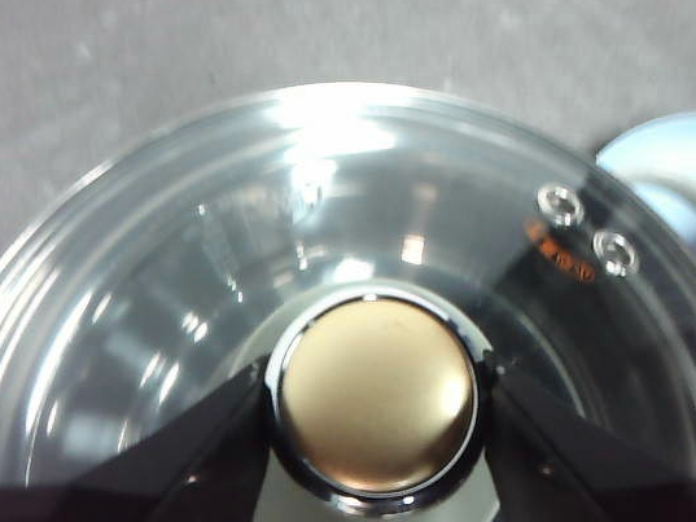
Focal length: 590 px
How far away does point 397,492 sit from the point where this was shot?
[A] 2.6 inches
[B] 4.0 inches
=> B
If I'm looking through this camera, how far away is point 572,328?
[A] 4.4 inches
[B] 7.8 inches
[C] 2.5 inches
=> B
Point 96,245 is it farther from camera than point 538,389?
[A] No
[B] Yes
=> B
how far past point 64,367 is point 522,92, depth-wise
[A] 7.9 inches
[B] 4.2 inches
=> A
What's the distance to point 44,232 from the camera position?
[A] 3.6 inches
[B] 7.2 inches
=> B
